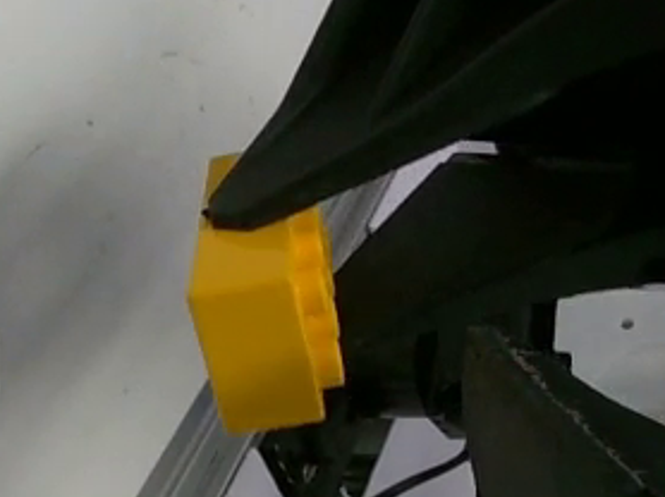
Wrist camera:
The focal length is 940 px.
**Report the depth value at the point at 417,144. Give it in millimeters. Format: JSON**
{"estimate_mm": 175}

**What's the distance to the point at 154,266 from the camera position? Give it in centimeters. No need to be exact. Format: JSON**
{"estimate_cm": 46}

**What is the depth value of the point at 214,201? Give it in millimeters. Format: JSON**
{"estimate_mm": 182}

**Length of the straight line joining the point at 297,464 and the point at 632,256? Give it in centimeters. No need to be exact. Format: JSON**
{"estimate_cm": 38}

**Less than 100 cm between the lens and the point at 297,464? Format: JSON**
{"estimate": true}

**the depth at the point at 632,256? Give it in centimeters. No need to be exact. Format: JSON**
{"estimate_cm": 20}

